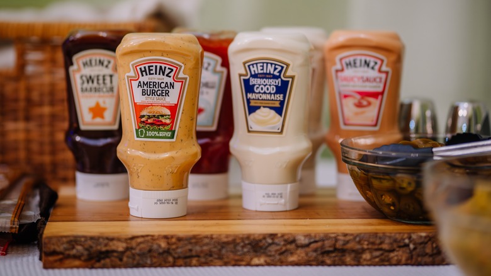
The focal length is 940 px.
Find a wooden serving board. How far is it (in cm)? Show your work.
Pixel: (233, 236)
Edges: (45, 233), (435, 236)
Span in the image = sqrt((435 - 45)^2 + (236 - 233)^2) = 390 px
True span: about 33.4 cm
Depth = focal length * true span / span in the image = 940 * 33.4 / 390 = 80.5 cm
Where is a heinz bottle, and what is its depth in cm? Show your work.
Pixel: (158, 120)
Edges: (157, 217), (160, 34)
Span in the image = sqrt((160 - 157)^2 + (217 - 34)^2) = 183 px
True span: about 16.5 cm
Depth = focal length * true span / span in the image = 940 * 16.5 / 183 = 84.8 cm
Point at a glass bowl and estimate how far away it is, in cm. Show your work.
Pixel: (389, 175)
Edges: (357, 137), (431, 223)
Span in the image = sqrt((431 - 357)^2 + (223 - 137)^2) = 113 px
True span: about 9.9 cm
Depth = focal length * true span / span in the image = 940 * 9.9 / 113 = 82.4 cm
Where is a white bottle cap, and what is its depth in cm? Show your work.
Pixel: (158, 203)
Edges: (128, 203), (187, 203)
Span in the image = 187 - 128 = 59 px
True span: about 5.4 cm
Depth = focal length * true span / span in the image = 940 * 5.4 / 59 = 86.0 cm
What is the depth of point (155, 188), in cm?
85.3
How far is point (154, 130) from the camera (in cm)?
84.4
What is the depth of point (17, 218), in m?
0.831
